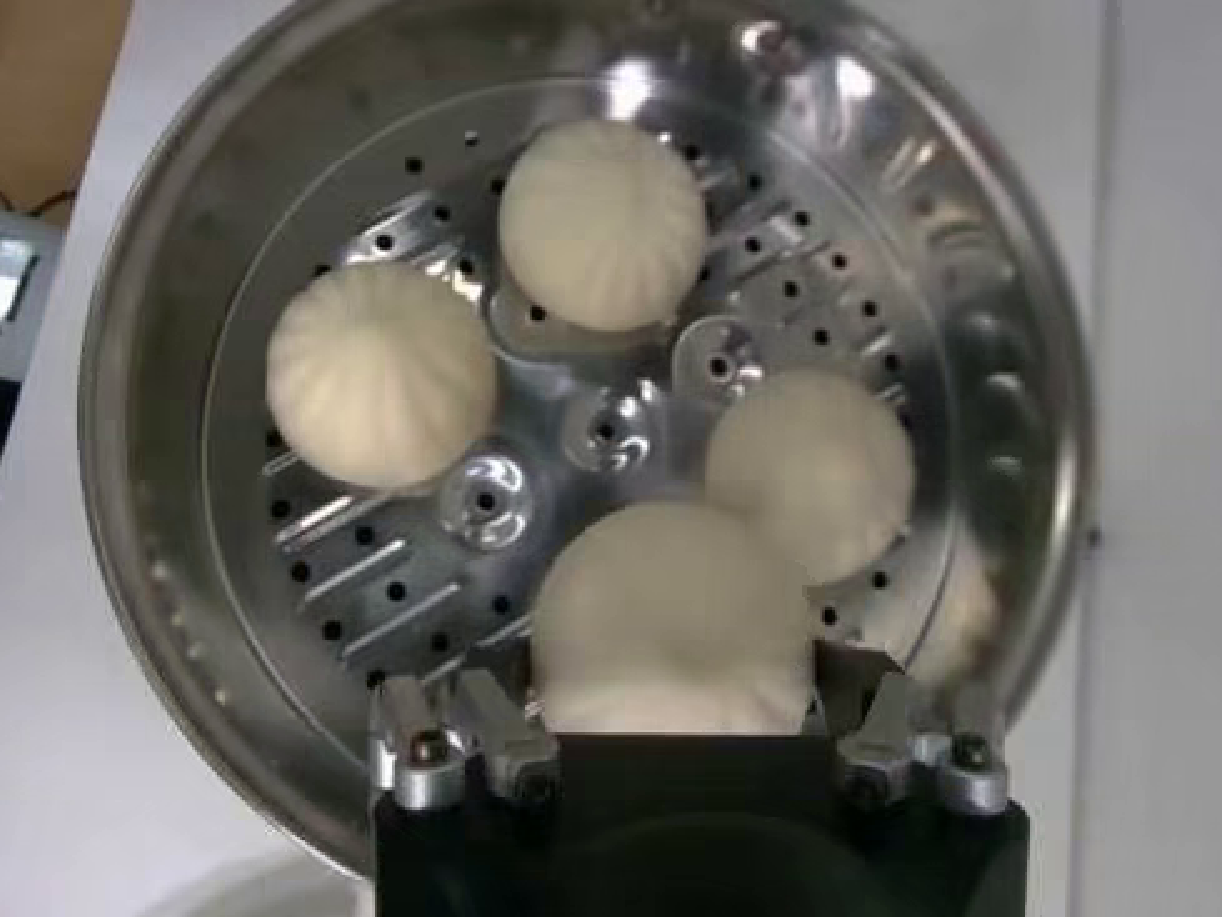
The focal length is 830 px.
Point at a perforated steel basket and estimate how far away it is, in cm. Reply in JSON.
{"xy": [301, 585], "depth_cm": 28.1}
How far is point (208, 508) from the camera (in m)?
0.269
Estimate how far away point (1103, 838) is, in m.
0.459
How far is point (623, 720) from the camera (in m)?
0.215
